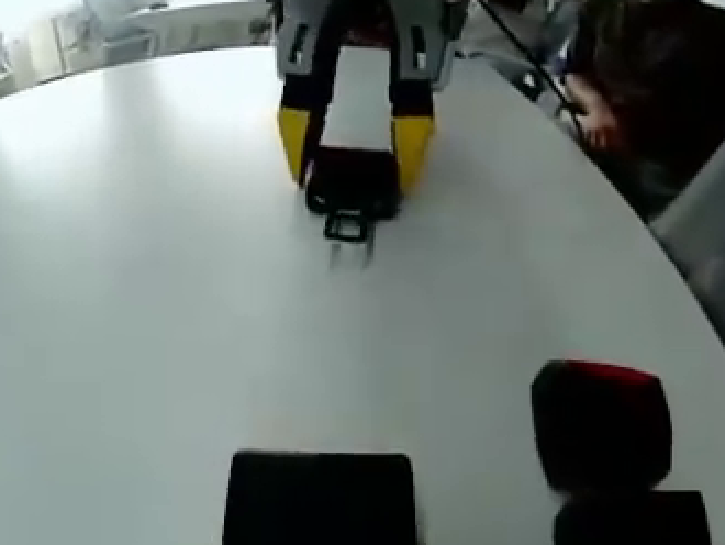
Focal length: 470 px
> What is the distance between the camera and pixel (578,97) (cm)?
89 cm.
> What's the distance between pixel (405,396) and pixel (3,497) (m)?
0.16 m.
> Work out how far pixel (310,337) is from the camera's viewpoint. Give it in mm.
186 mm.
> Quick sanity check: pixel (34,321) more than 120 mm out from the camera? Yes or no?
Yes.
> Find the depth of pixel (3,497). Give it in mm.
116 mm.
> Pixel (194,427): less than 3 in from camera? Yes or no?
No.
